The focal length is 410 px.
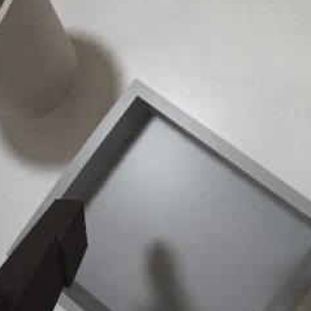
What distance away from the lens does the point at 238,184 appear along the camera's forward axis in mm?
181

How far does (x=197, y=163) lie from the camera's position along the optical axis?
0.186 m

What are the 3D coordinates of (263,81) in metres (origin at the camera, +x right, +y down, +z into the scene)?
(0.052, -0.036, 0.189)

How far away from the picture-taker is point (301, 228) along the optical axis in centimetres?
17.3

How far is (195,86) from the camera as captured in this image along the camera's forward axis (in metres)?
0.195

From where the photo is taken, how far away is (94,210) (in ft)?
0.626

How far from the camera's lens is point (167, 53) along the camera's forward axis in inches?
7.88

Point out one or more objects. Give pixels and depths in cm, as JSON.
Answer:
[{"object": "tray", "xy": [185, 239], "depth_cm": 18.1}]

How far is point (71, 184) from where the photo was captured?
17.2 centimetres

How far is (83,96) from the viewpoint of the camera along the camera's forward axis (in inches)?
8.04
